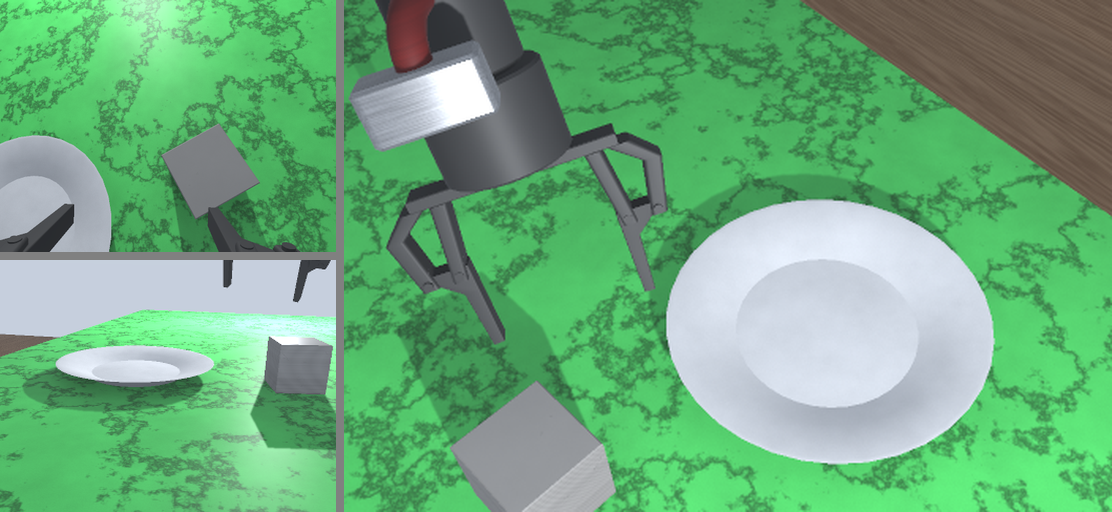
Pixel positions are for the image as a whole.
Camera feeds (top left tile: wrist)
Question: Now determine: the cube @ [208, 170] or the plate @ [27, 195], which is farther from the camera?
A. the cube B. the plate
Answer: B

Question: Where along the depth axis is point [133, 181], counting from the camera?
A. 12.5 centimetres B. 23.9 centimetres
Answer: B

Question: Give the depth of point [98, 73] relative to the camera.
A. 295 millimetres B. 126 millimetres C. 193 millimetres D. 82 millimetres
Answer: A

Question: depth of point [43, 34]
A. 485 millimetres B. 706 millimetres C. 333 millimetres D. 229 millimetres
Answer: C

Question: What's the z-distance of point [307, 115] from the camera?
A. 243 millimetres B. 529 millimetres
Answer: A

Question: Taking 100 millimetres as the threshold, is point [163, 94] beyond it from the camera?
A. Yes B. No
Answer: A

